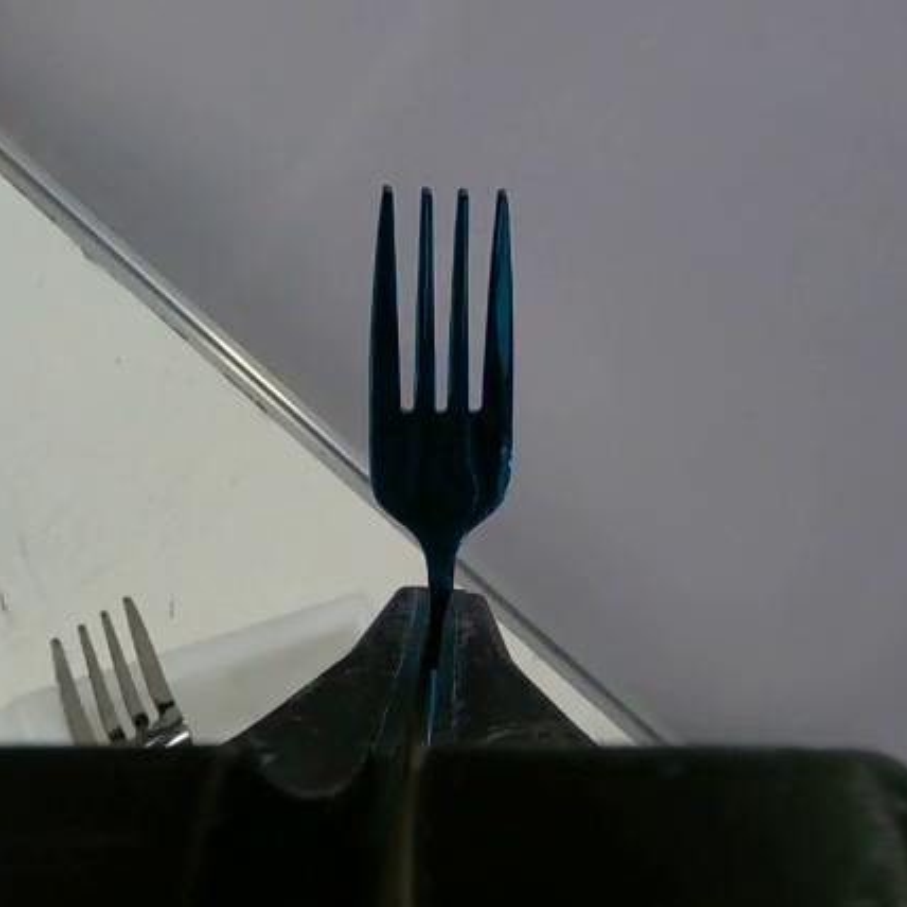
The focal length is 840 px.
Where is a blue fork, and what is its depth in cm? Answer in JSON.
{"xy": [437, 460], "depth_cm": 13.8}
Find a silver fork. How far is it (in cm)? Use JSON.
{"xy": [155, 730], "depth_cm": 21.4}
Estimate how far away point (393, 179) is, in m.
0.409
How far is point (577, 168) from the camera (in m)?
0.385
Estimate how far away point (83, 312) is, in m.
0.373
